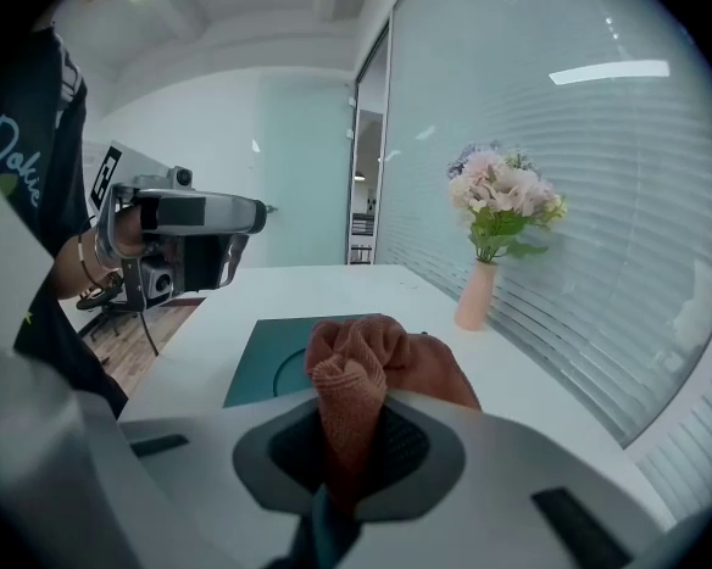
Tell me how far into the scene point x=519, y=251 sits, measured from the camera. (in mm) 234 millimetres
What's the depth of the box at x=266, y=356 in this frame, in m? 0.147 metres
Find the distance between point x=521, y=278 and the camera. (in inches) 11.2 inches
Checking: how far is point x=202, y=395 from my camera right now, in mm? 157 millimetres
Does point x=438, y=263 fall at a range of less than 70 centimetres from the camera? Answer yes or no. Yes
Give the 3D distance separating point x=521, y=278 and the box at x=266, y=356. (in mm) 427 millimetres
